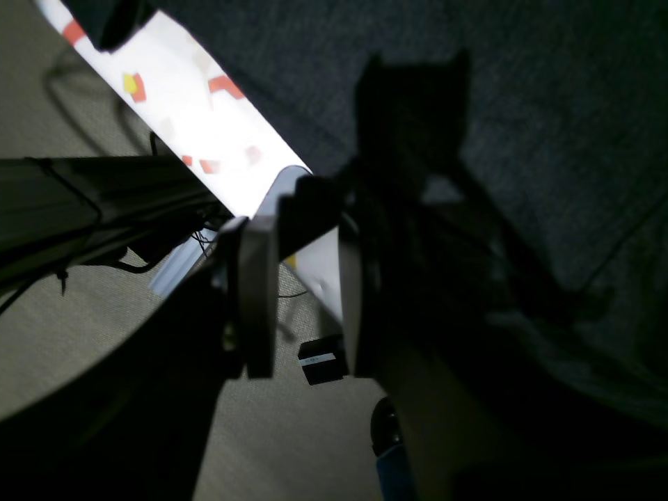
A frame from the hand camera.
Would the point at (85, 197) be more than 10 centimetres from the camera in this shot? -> yes
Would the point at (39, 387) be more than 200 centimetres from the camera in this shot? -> no
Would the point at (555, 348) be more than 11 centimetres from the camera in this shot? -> yes
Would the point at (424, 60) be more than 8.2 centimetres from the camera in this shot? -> yes
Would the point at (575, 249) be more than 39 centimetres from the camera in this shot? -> no
